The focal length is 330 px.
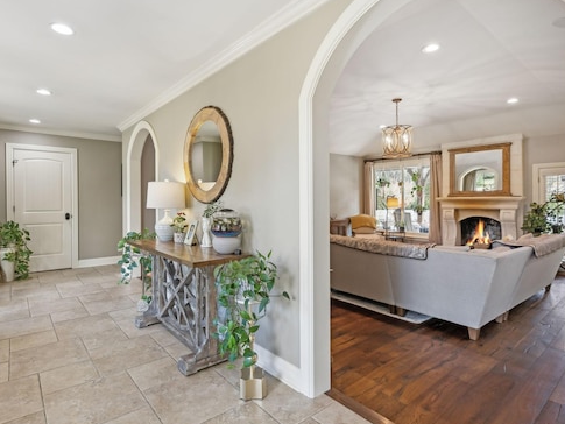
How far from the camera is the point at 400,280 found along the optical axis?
336 cm

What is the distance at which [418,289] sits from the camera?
3.25 metres

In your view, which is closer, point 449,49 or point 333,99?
point 449,49

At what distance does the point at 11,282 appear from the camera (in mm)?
4604

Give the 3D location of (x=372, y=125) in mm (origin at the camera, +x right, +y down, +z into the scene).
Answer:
(1732, -1702, 6522)

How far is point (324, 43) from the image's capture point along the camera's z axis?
1.94 meters

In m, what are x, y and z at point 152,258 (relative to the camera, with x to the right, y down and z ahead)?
(-1.34, 0.47, 3.30)

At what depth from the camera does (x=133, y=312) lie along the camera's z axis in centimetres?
346

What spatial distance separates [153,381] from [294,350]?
0.98m

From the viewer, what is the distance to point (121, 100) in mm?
3867

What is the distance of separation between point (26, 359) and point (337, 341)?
2.49 metres

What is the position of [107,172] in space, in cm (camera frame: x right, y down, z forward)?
(-324, -72, 585)

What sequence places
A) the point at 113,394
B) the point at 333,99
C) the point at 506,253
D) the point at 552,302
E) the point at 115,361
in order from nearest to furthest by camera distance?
the point at 113,394 < the point at 115,361 < the point at 506,253 < the point at 552,302 < the point at 333,99

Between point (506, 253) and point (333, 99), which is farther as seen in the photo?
point (333, 99)

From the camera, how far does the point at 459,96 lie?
490 centimetres

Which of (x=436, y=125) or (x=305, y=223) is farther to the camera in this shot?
(x=436, y=125)

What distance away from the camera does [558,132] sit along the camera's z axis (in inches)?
225

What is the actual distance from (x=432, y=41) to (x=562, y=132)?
4.04 m

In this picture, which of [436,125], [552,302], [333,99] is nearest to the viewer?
[552,302]

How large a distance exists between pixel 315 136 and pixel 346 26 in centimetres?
62

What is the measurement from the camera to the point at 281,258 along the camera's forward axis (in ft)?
7.50

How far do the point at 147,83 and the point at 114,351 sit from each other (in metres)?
2.57

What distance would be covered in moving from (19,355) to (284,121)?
8.96 feet
